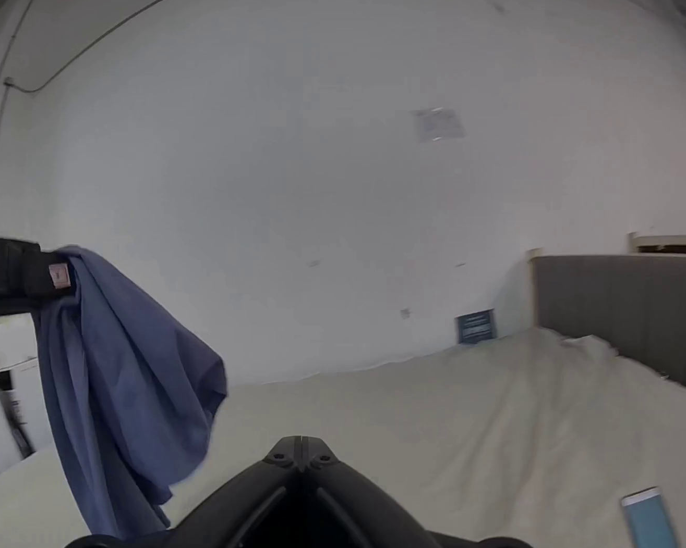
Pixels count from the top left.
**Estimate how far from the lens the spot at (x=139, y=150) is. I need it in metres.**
approximately 1.28m

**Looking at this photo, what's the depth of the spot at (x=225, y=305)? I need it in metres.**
approximately 1.26m

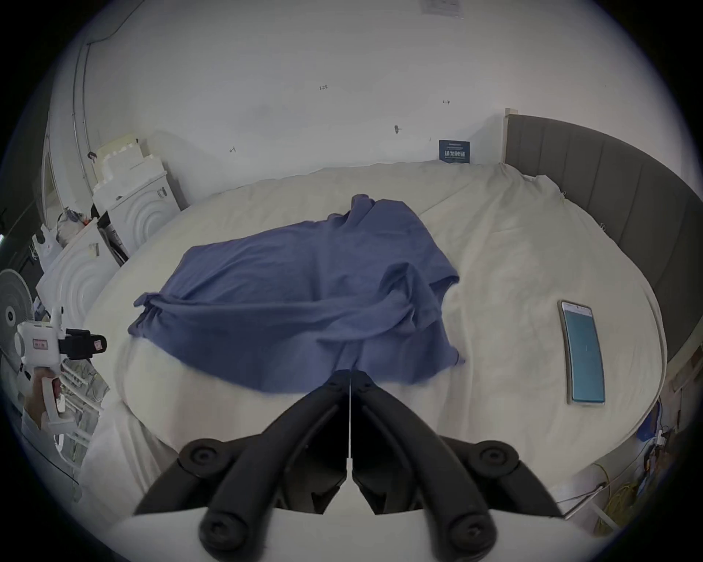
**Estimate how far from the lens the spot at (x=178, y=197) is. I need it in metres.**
approximately 1.17m

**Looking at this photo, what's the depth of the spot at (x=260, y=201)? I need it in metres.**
approximately 0.71m

